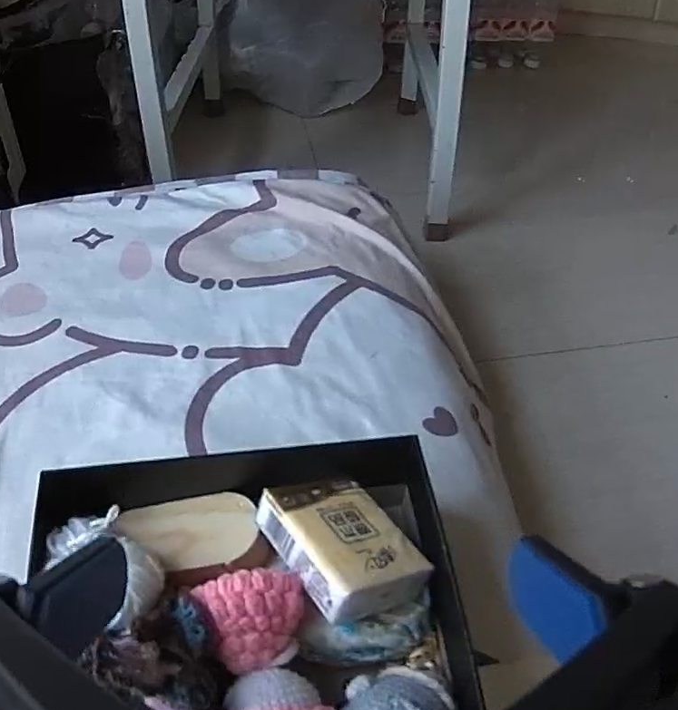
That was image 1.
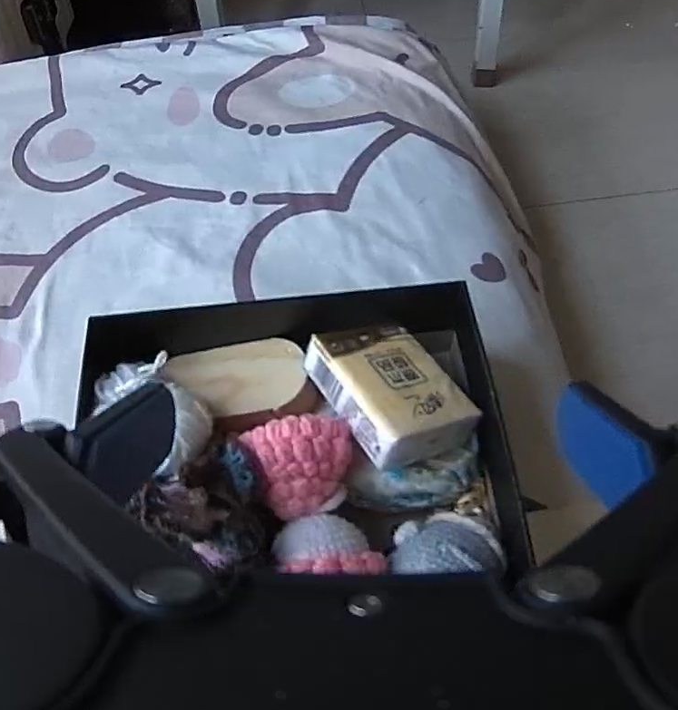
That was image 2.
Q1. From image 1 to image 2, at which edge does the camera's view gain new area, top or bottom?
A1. bottom

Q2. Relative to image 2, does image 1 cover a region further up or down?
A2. up

